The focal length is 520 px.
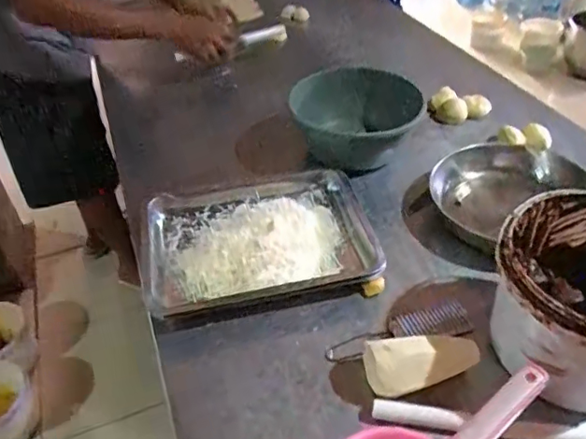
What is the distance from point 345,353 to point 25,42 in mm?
1027

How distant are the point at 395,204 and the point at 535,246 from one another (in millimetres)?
252

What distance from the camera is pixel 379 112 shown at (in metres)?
1.107

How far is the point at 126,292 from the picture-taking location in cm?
192.0

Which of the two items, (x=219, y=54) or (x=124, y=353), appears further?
(x=124, y=353)

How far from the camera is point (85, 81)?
4.383 ft

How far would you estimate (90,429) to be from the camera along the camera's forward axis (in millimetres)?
1577

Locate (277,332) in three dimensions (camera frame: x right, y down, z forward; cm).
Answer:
(-2.2, 15.7, 72.2)

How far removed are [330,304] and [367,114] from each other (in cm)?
50.3

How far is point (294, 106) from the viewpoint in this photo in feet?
3.380

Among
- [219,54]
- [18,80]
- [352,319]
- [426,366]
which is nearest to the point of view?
[426,366]

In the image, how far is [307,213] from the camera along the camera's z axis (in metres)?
0.852

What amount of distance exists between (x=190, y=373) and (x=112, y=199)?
1.641 m

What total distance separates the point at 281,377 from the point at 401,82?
0.685m

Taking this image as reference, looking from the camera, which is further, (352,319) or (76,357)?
(76,357)

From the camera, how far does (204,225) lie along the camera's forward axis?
86.6 cm

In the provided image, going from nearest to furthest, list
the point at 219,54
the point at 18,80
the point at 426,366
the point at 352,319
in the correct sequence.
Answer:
the point at 426,366 < the point at 352,319 < the point at 219,54 < the point at 18,80

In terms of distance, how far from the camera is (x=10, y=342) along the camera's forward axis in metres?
1.653

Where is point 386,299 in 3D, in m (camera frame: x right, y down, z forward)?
(0.135, 0.116, 0.759)

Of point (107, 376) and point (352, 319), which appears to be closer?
point (352, 319)

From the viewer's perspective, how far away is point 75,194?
6.509ft

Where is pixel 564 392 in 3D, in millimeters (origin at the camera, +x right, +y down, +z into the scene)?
(306, 195, 594)

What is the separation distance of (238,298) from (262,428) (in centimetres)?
17.2
